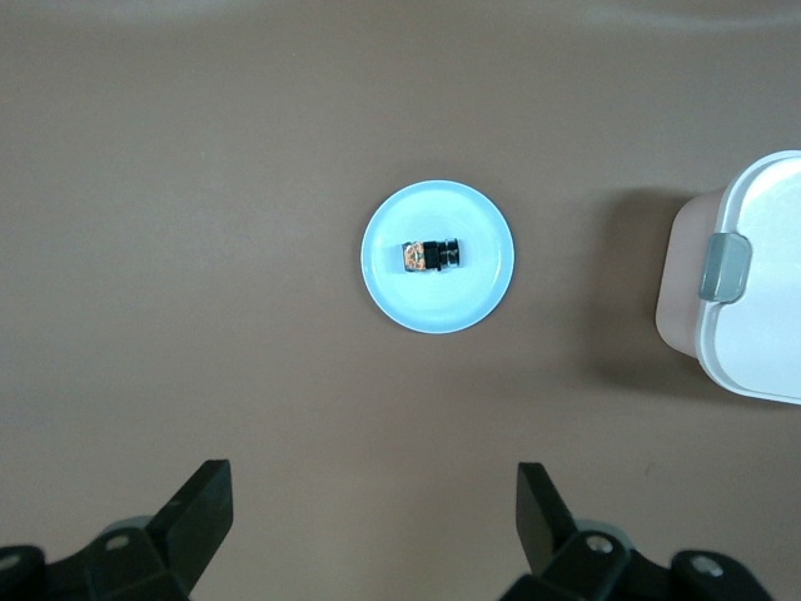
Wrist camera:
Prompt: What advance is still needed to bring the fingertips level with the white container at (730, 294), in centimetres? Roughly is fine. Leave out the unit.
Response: 30

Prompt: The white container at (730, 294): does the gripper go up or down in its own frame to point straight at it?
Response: up

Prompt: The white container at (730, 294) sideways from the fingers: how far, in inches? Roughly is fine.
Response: 13 right

